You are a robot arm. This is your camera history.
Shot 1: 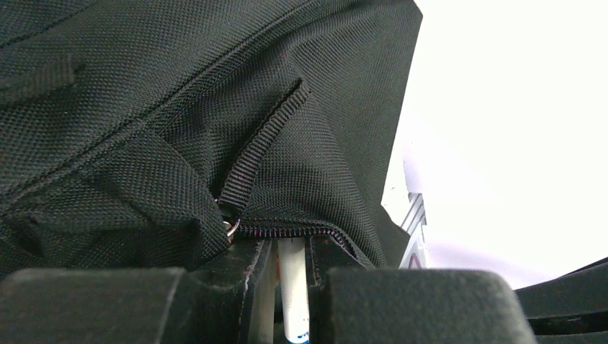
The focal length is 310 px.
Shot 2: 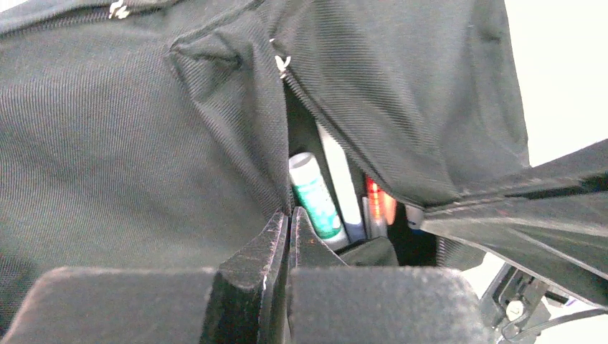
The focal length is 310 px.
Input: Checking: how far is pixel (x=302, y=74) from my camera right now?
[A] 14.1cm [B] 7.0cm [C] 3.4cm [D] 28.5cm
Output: A
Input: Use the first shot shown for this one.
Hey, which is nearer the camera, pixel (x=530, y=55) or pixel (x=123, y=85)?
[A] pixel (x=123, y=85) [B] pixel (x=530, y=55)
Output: A
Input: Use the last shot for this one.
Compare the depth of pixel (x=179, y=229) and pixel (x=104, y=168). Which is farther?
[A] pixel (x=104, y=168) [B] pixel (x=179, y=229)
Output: B
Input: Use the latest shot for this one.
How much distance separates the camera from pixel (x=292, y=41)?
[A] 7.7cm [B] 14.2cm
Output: B
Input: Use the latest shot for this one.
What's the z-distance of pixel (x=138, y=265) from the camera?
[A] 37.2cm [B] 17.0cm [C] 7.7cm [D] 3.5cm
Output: B
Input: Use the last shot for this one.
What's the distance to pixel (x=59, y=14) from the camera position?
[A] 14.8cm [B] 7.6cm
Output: A
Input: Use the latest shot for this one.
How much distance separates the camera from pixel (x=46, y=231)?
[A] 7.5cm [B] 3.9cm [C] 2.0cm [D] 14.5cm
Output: D
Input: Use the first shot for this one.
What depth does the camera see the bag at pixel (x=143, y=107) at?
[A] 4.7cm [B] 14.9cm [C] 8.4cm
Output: C
